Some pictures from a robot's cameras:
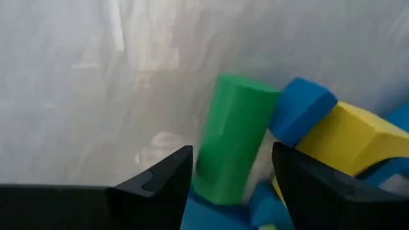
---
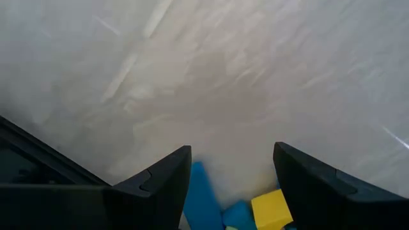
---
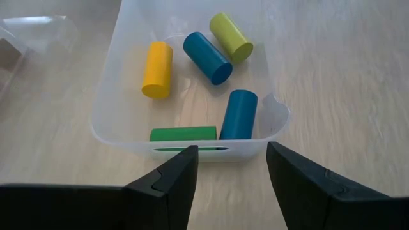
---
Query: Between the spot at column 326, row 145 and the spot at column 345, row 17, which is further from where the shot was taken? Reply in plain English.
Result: Of the two, the spot at column 345, row 17 and the spot at column 326, row 145, the farther is the spot at column 345, row 17.
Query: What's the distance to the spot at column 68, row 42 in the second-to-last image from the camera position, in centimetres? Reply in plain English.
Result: The camera is separated from the spot at column 68, row 42 in the second-to-last image by 16.1 cm.
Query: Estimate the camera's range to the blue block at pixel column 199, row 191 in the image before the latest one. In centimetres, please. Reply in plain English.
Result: The camera sees the blue block at pixel column 199, row 191 in the image before the latest one at a depth of 18.1 cm.
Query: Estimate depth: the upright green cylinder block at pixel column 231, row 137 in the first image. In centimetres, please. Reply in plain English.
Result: Measured from the camera, the upright green cylinder block at pixel column 231, row 137 in the first image is 9.2 cm away.
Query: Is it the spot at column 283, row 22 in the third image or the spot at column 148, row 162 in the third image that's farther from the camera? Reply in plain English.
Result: Between the spot at column 283, row 22 in the third image and the spot at column 148, row 162 in the third image, the object deeper in the scene is the spot at column 283, row 22 in the third image.
